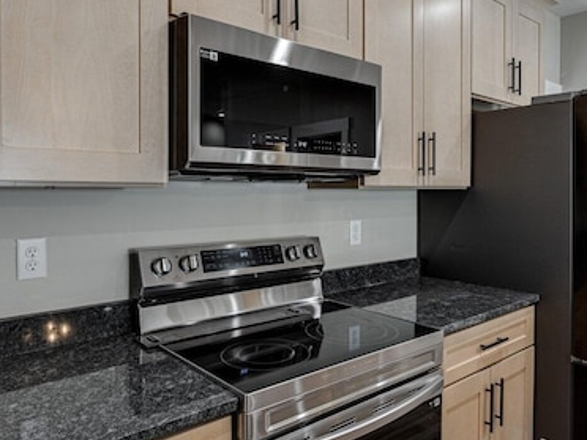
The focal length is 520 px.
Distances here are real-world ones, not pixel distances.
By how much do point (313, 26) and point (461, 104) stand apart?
3.00 ft

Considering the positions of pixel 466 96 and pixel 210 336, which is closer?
pixel 210 336

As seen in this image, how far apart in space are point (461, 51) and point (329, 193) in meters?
0.86

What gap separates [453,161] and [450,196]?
0.91 feet

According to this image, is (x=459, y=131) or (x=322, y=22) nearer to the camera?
(x=322, y=22)

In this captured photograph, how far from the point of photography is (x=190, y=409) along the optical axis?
1093 mm

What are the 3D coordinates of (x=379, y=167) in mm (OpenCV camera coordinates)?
(300, -182, 1787)

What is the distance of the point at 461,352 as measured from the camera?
1781 mm

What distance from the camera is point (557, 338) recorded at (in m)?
2.07

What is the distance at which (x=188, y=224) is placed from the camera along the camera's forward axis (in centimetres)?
176

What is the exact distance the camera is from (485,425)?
191cm

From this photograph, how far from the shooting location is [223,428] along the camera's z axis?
1150mm

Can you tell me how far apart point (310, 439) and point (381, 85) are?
3.81 feet

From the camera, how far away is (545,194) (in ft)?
6.80

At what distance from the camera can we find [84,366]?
1334mm

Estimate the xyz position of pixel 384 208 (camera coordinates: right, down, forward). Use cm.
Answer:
(43, -5, 242)

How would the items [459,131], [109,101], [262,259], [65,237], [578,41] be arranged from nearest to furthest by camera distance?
[109,101]
[65,237]
[262,259]
[459,131]
[578,41]

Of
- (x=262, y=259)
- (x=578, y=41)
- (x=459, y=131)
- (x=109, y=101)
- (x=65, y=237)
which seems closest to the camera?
(x=109, y=101)

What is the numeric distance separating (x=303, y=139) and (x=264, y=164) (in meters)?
0.17

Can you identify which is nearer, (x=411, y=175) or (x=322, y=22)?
(x=322, y=22)

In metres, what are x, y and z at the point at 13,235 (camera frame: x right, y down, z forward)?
(-0.75, 0.04, 1.44)

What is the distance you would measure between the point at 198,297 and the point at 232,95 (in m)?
0.66

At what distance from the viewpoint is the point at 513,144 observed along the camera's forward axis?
2.18 m
